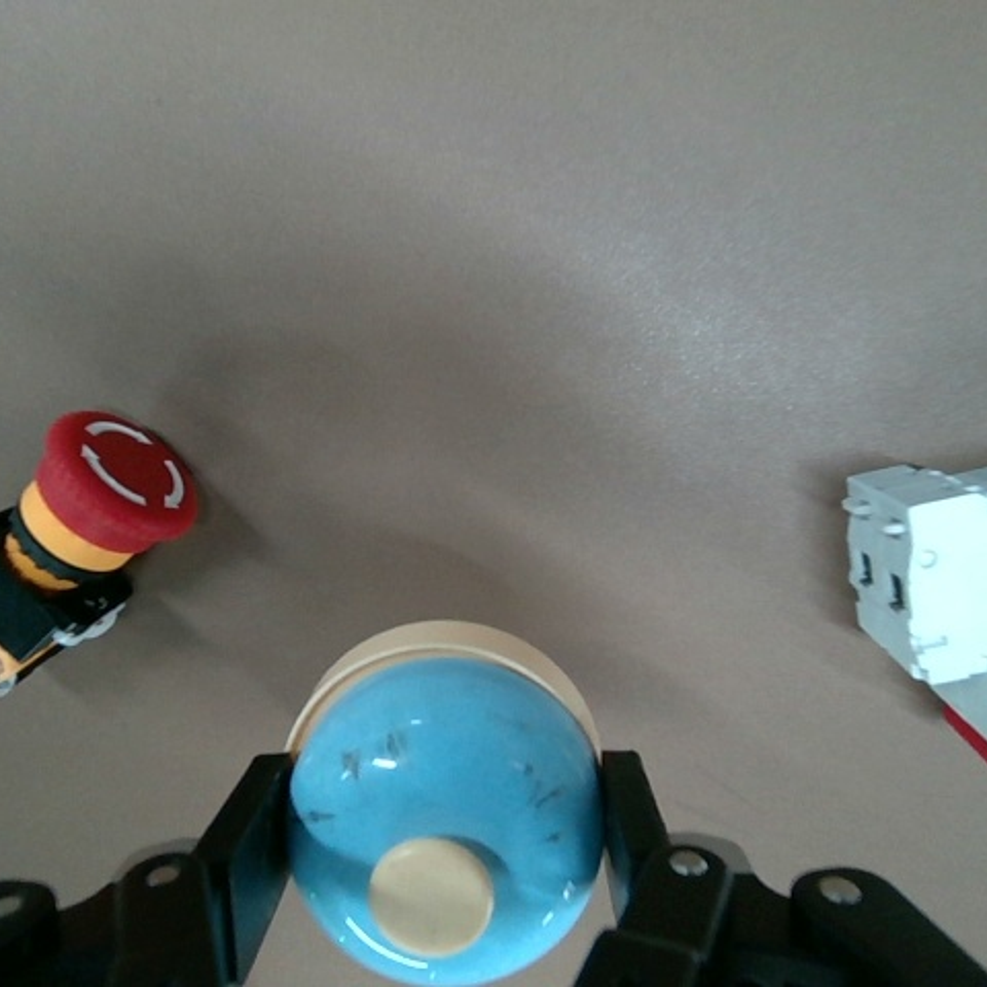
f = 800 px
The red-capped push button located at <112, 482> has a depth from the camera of 18 centimetres.
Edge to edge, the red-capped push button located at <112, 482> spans 4 centimetres.
